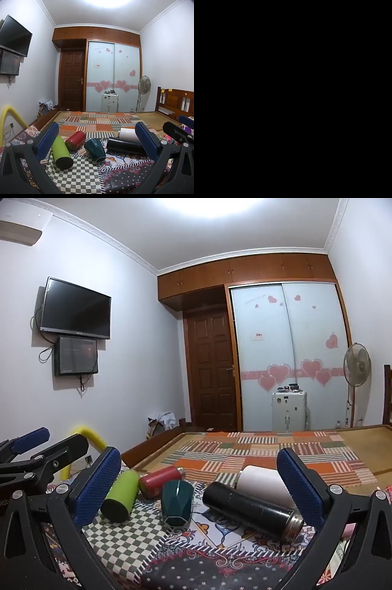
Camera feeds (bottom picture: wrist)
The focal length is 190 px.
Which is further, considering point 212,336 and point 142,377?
point 212,336

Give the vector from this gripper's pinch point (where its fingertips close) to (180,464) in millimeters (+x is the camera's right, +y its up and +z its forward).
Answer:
(-94, -367, 902)

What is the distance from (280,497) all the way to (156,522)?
25.4 centimetres

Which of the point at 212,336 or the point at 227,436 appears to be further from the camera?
the point at 212,336

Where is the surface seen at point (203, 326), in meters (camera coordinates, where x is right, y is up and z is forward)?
(0.117, 1.132, 2.997)

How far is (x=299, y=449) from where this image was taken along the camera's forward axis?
993 millimetres

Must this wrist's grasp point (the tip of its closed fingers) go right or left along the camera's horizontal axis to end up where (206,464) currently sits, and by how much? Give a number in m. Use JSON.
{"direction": "right", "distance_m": 0.055}

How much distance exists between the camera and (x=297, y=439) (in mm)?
1166

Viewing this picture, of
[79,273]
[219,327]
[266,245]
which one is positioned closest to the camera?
[79,273]

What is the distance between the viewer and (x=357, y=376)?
1291 mm

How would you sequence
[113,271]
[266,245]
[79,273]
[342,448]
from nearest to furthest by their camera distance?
[342,448] → [79,273] → [113,271] → [266,245]

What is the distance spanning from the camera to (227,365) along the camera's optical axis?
290.7 cm

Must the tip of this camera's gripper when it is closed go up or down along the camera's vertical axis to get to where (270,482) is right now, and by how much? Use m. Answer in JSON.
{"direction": "down", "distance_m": 0.135}

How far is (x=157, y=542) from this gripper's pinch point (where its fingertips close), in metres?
0.271

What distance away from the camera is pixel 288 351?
2.015 metres

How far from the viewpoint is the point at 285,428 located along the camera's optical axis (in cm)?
175.7

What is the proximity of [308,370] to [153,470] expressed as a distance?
1.992 m

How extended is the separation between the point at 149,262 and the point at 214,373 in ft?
6.672

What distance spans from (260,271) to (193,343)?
1.626m

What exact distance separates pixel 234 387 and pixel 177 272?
79.48 inches

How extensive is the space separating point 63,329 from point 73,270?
0.627 m

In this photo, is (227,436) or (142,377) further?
(142,377)

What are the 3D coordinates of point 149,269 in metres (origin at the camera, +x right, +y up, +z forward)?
(-0.674, 1.828, 2.223)

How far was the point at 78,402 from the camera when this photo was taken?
4.222 feet

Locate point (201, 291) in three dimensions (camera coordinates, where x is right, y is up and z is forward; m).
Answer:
(0.070, 1.441, 2.338)

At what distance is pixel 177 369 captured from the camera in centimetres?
304.1

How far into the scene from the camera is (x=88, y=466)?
50.81 inches
